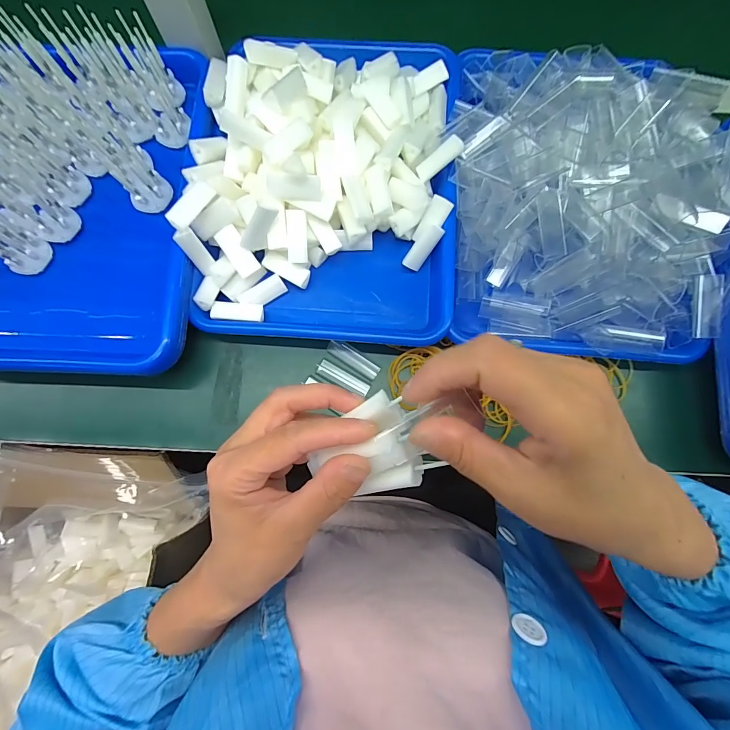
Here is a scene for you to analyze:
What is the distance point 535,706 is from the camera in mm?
188

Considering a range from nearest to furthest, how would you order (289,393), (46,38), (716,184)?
(289,393) → (716,184) → (46,38)

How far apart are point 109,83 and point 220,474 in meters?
0.41

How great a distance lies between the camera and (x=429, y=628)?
8.99 inches

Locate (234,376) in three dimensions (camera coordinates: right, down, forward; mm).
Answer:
(-125, 11, 359)

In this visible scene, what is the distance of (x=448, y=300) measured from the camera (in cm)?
34.1

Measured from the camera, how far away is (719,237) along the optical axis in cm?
31.5

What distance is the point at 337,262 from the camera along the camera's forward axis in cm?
37.5

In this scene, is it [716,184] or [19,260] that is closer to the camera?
[716,184]

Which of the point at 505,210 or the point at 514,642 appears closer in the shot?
the point at 514,642

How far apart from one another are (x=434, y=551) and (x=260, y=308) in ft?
0.88

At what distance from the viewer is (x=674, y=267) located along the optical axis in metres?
0.34

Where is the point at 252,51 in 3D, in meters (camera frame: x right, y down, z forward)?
(-0.103, -0.285, 0.339)

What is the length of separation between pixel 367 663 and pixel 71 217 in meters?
0.44

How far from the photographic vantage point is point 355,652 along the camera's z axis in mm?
212

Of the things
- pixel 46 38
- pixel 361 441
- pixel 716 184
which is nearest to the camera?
pixel 361 441

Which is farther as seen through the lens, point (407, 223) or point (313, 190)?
point (407, 223)

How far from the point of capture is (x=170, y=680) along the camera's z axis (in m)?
0.24

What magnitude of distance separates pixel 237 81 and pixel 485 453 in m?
0.38

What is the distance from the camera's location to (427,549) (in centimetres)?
32.1

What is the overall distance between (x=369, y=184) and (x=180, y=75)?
231 millimetres

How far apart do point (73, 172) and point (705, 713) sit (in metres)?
0.65

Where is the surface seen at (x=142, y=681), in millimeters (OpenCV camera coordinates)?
(-139, 198, 233)
